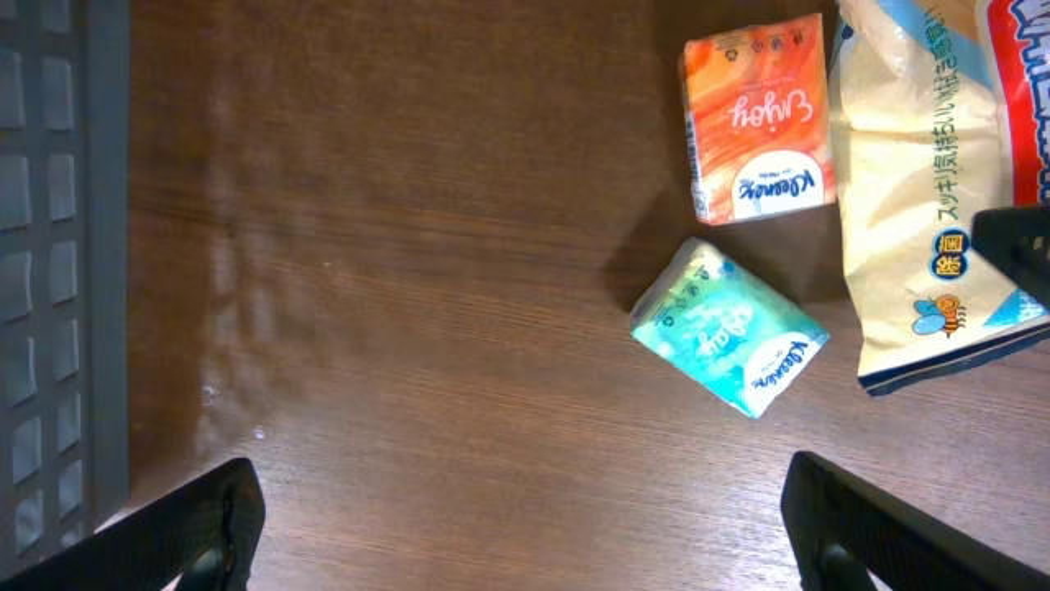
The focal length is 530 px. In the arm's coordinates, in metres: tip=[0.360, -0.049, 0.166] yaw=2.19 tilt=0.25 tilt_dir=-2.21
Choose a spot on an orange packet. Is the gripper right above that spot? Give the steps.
Orange packet: at (757, 81)
Going straight down, the gripper lands at: (553, 287)
Gap right in the image: about 0.081 m
Gap up in the image: about 0.092 m
Image right, in the arm's axes = (cos(yaw), sin(yaw)) = (cos(2.19), sin(2.19)) = (-0.580, 0.814)
Image up, in the arm's axes = (-sin(yaw), cos(yaw)) = (-0.814, -0.580)
Move = gap right * image right + gap up * image up = 0.081 * (-0.580, 0.814) + 0.092 * (-0.814, -0.580) = (-0.122, 0.013) m
Goal = tip + move = (0.360, -0.049) + (-0.122, 0.013) = (0.238, -0.036) m
Distance to move = sqrt((-0.122)^2 + 0.013^2) = 0.123 m
Lined up (within 0.02 m)? 0.123 >= 0.02, so no
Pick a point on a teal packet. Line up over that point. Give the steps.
Teal packet: at (712, 320)
Going straight down, the gripper lands at: (553, 287)
Gap right in the image: about 0.072 m
Gap up in the image: about -0.007 m
Image right, in the arm's axes = (cos(yaw), sin(yaw)) = (cos(2.19), sin(2.19)) = (-0.580, 0.814)
Image up, in the arm's axes = (-sin(yaw), cos(yaw)) = (-0.814, -0.580)
Move = gap right * image right + gap up * image up = 0.072 * (-0.580, 0.814) + (-0.007) * (-0.814, -0.580) = (-0.036, 0.063) m
Goal = tip + move = (0.360, -0.049) + (-0.036, 0.063) = (0.324, 0.014) m
Distance to move = sqrt((-0.036)^2 + 0.063^2) = 0.073 m
Lined up before moving (within 0.02 m)? 0.073 >= 0.02, so no
